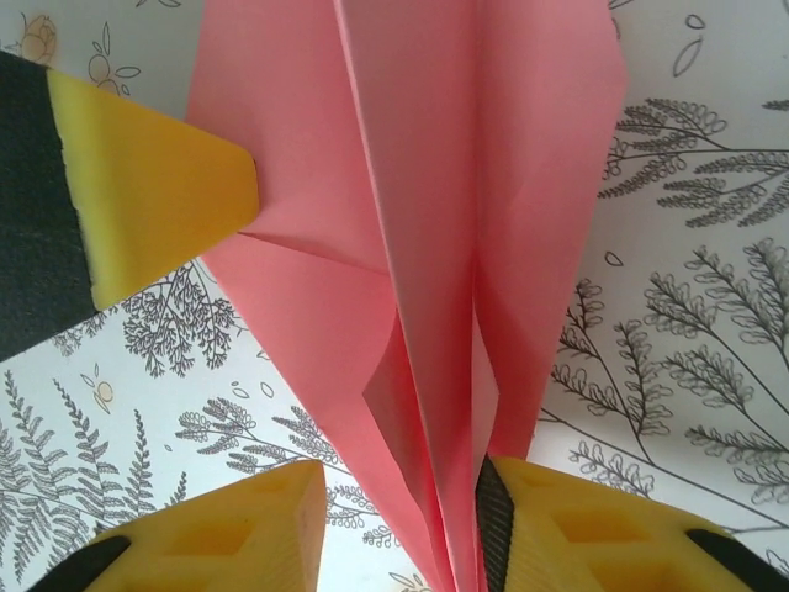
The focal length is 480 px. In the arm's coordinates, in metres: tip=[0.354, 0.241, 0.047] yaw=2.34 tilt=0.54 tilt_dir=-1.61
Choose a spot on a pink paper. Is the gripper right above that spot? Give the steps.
Pink paper: at (425, 138)
Spot straight below the gripper: (417, 464)
Offset right in the image ≈ 0.004 m
Offset up in the image ≈ 0.066 m
Image right, in the arm's axes = (cos(yaw), sin(yaw)) = (cos(2.34), sin(2.34)) = (-0.696, 0.718)
Image up, in the arm's axes = (-sin(yaw), cos(yaw)) = (-0.718, -0.696)
Move = offset right · image right + offset up · image up = 0.004 · (-0.696, 0.718) + 0.066 · (-0.718, -0.696) = (-0.050, -0.043) m
Goal = tip + move = (0.354, 0.241) + (-0.050, -0.043) = (0.304, 0.198) m
Length of the move = √((-0.050)² + (-0.043)²) = 0.066 m
Lined up (within 0.02 m)? 0.066 ≥ 0.02, so no
